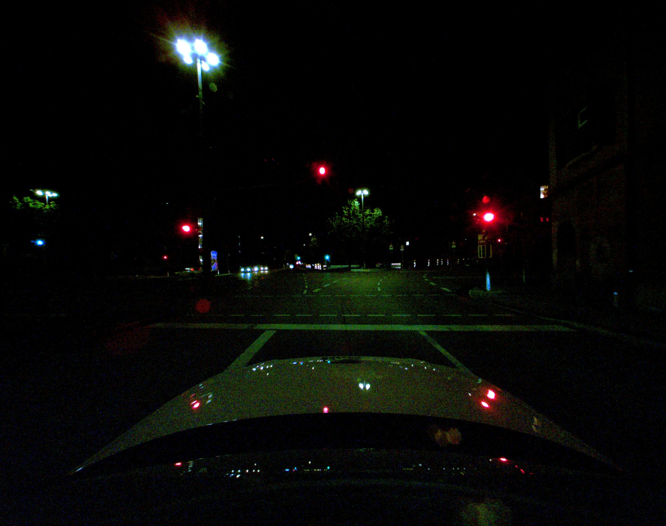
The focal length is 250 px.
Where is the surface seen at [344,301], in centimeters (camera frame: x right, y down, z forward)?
(27, 152, 964)

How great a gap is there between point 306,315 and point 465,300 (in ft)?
19.8

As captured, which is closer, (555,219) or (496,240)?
(555,219)

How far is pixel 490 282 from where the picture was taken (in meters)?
14.9

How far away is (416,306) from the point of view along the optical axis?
27.1 feet

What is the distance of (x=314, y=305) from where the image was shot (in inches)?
353

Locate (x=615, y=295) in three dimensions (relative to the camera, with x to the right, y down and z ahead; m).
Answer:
(7.51, 0.90, 6.74)

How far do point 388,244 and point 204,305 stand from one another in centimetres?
3868

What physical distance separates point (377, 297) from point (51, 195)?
48.8 meters

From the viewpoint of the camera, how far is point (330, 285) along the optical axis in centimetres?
1648

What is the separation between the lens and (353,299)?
1011cm

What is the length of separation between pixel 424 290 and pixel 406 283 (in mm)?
3533

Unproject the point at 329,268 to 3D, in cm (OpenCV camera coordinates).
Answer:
(-167, 128, 5035)

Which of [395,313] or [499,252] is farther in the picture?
[499,252]

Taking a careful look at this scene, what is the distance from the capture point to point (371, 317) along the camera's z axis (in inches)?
269

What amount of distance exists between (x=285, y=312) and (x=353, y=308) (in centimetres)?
222

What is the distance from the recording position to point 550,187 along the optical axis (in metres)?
10.1

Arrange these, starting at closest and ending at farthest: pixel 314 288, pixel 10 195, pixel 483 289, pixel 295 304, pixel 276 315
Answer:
pixel 276 315, pixel 295 304, pixel 483 289, pixel 314 288, pixel 10 195

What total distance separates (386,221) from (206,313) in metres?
39.2

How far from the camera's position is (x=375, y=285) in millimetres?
15277

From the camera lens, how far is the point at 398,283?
16.2 meters

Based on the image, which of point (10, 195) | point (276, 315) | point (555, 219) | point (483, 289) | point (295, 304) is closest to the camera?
point (276, 315)
